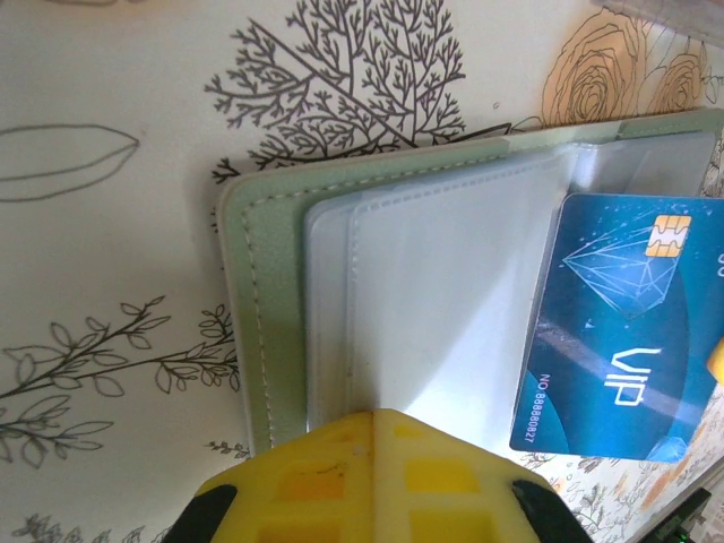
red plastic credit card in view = N.
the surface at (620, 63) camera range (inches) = 4.2
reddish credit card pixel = Not in the image.
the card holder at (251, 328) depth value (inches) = 2.9
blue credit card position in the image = (617, 328)
